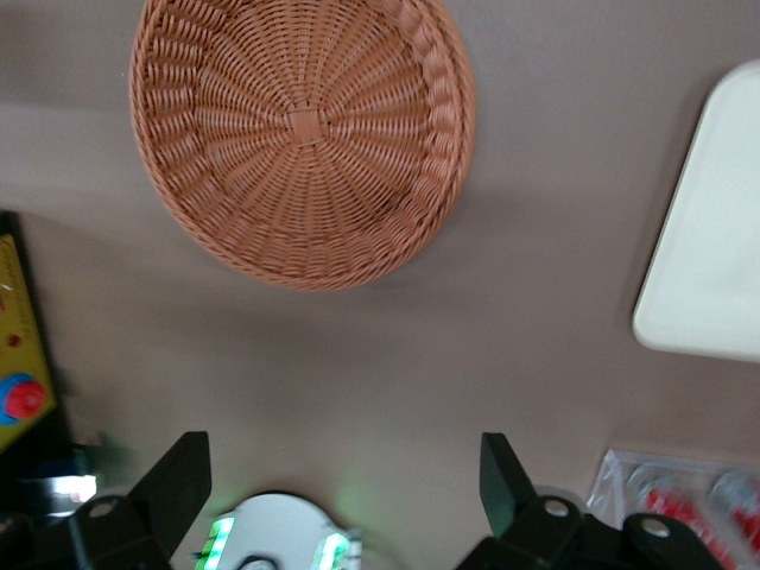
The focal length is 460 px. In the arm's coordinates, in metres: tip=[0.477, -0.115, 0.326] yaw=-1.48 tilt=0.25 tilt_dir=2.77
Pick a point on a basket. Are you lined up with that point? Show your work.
Basket: at (392, 214)
Where the gripper would land: (402, 231)
Gap right in the image ≈ -0.011 m
Gap up in the image ≈ 0.010 m
Image right, in the arm's axes = (cos(yaw), sin(yaw)) = (cos(-1.48), sin(-1.48)) = (0.091, -0.996)
Image up, in the arm's axes = (-sin(yaw), cos(yaw)) = (0.996, 0.091)
Move = gap right · image right + gap up · image up = -0.011 · (0.091, -0.996) + 0.010 · (0.996, 0.091) = (0.009, 0.012) m
Goal = tip + move = (0.477, -0.115) + (0.009, 0.012) = (0.486, -0.103) m
Length of the move = √(0.009² + 0.012²) = 0.015 m
Lined up (within 0.02 m)? 0.015 < 0.02, so yes
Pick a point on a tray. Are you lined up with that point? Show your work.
Tray: at (713, 261)
Where the gripper would land: (402, 231)
Gap right in the image ≈ 0.302 m
Gap up in the image ≈ -0.036 m
Image right, in the arm's axes = (cos(yaw), sin(yaw)) = (cos(-1.48), sin(-1.48)) = (0.091, -0.996)
Image up, in the arm's axes = (-sin(yaw), cos(yaw)) = (0.996, 0.091)
Move = gap right · image right + gap up · image up = 0.302 · (0.091, -0.996) + (-0.036) · (0.996, 0.091) = (-0.008, -0.304) m
Goal = tip + move = (0.477, -0.115) + (-0.008, -0.304) = (0.469, -0.419) m
Length of the move = √((-0.008)² + (-0.304)²) = 0.304 m
Lined up (within 0.02 m)? 0.304 ≥ 0.02, so no
